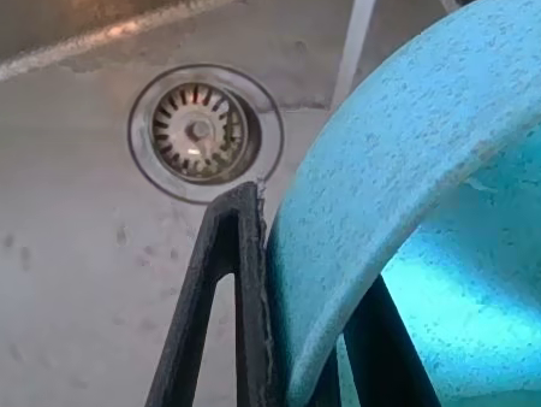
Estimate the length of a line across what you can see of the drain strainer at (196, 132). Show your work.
Physical span ≈ 12.2 cm
Edge pixels: (134, 159), (271, 101)
Span in the image = √((271 - 134)² + (159 - 101)²) = 149 px
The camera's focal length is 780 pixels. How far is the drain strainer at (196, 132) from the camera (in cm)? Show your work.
Depth = focal length · physical span / span in the image = 780 · 12.2 / 149 = 63.9 cm
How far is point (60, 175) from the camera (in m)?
0.592
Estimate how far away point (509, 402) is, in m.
0.182
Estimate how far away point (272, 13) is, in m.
0.658
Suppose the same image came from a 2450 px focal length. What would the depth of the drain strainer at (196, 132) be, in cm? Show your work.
Depth = focal length · physical span / span in the image = 2450 · 12.2 / 149 = 200.6 cm
